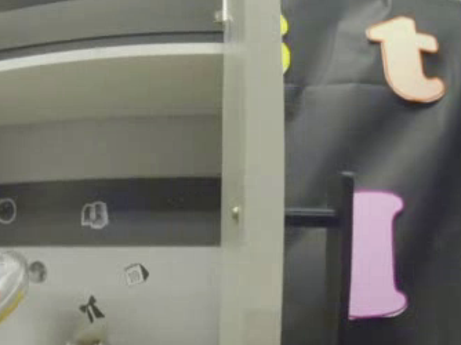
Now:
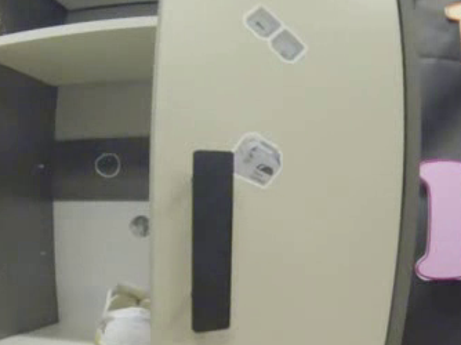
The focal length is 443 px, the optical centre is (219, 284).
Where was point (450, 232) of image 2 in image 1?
[376, 267]
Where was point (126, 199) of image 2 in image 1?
[22, 244]
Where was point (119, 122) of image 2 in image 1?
[16, 167]
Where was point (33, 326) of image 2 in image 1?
out of view
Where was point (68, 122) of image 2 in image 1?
out of view
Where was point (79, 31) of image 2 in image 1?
out of view
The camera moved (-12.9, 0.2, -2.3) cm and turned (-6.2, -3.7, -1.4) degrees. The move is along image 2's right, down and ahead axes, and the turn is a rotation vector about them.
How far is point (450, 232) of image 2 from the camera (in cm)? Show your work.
Same point in image 1: (376, 267)
Lens distortion: too large to triangulate
Depth by eye ≈ 91.1 cm
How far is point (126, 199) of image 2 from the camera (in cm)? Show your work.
Same point in image 1: (22, 244)
Lens distortion: too large to triangulate
Depth by eye ≈ 73.2 cm
